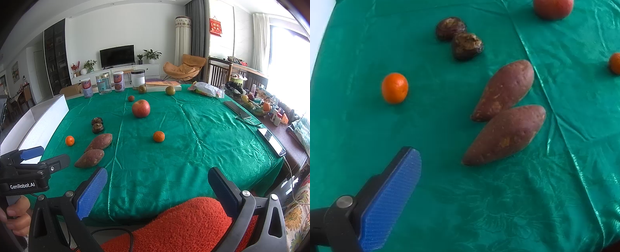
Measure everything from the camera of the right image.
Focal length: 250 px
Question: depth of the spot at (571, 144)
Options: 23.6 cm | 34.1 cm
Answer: 23.6 cm

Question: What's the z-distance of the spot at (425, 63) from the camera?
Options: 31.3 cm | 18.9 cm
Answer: 31.3 cm

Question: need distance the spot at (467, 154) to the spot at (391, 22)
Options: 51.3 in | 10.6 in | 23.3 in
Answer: 10.6 in

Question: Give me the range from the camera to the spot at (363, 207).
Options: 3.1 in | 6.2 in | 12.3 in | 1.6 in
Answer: 3.1 in

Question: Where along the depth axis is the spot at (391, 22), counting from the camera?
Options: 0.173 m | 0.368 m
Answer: 0.368 m

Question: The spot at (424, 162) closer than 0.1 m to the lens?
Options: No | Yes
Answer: No

